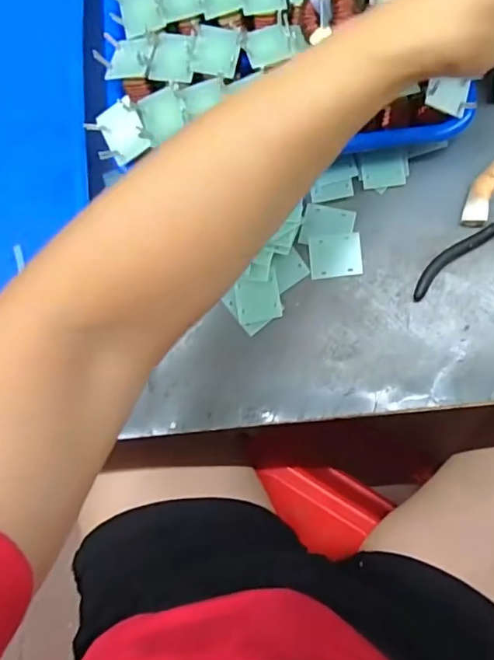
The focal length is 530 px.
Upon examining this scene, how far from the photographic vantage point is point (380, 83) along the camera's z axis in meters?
0.23

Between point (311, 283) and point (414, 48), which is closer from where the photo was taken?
point (414, 48)

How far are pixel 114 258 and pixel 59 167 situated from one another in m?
0.29

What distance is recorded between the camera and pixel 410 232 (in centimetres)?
33.5

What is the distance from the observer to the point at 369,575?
518 mm

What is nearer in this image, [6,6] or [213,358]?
[213,358]

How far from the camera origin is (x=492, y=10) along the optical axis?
8.39 inches

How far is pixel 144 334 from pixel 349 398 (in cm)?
15.2

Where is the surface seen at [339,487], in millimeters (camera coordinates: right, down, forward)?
(112, 171, 601)

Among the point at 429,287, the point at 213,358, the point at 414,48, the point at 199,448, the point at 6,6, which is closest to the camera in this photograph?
the point at 414,48

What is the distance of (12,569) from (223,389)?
7.20 inches

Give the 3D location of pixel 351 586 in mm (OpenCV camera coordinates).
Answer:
(108, 238, 517)

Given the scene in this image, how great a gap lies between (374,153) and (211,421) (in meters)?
0.21

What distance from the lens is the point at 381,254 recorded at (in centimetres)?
33.9

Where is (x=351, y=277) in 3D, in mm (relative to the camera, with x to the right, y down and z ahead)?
(74, -37, 344)

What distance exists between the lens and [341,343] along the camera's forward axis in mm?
342

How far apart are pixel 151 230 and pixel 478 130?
248 mm

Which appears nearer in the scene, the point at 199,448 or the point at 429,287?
the point at 429,287

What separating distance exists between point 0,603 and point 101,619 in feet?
1.18

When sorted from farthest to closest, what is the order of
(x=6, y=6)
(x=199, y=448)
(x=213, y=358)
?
(x=199, y=448), (x=6, y=6), (x=213, y=358)

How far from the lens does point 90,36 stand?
39.2cm

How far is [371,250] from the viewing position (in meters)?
0.34

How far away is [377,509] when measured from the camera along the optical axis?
1.935ft
